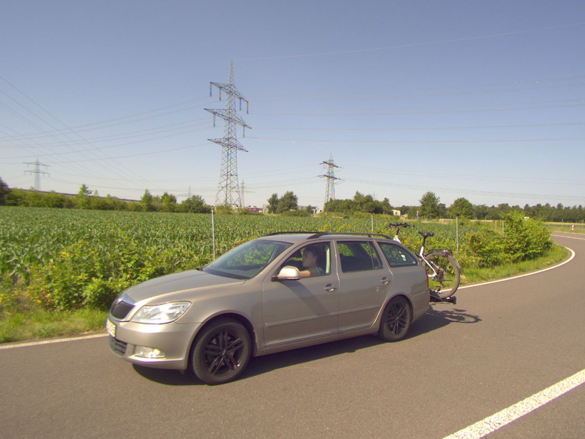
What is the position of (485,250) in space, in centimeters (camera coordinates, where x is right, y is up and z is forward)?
(765, -118, 1472)

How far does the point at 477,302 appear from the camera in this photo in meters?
7.61

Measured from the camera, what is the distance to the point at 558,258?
18.6 m

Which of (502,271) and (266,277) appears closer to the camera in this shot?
(266,277)

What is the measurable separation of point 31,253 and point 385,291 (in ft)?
32.1

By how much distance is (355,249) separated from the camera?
5.31 metres

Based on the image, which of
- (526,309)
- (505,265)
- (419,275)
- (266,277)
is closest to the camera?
(266,277)

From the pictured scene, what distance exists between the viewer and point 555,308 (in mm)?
7073

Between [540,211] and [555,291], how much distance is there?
2770 centimetres

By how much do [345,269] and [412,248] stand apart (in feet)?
5.92

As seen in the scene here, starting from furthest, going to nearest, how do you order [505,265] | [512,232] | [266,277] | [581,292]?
[512,232], [505,265], [581,292], [266,277]

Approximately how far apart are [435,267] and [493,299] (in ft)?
10.9

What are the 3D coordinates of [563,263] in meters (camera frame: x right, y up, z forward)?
(11.84, -1.86, 16.25)

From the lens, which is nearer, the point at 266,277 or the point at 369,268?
the point at 266,277

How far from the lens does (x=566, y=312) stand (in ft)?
22.4

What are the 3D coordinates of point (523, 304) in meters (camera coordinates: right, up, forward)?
(4.64, -1.64, 7.44)

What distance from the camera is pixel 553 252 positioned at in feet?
69.8

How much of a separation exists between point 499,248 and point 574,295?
7603mm

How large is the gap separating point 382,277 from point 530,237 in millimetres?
17212

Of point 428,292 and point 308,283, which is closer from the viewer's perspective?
point 308,283

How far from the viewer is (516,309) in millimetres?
6889

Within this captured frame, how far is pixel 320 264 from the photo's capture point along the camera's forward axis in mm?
4446

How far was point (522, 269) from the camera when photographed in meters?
14.1
